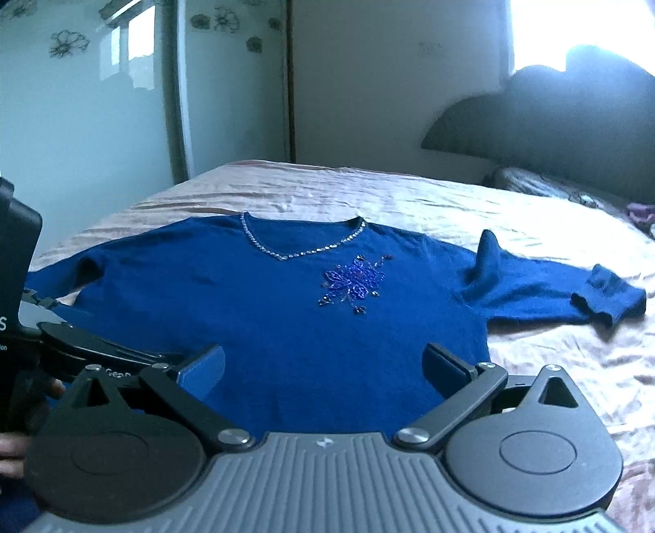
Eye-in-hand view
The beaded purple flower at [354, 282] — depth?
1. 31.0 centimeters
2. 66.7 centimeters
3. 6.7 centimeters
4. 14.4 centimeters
1. 31.0 centimeters
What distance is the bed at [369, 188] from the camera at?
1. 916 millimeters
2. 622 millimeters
2. 622 millimeters
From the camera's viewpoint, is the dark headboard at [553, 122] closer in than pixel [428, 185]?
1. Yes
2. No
2. No
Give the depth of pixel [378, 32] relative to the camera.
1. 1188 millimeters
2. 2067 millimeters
1. 1188 millimeters
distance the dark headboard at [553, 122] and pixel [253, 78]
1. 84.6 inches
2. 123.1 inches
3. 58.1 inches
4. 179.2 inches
3. 58.1 inches
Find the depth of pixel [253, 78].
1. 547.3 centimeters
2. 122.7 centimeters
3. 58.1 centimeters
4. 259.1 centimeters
2. 122.7 centimeters
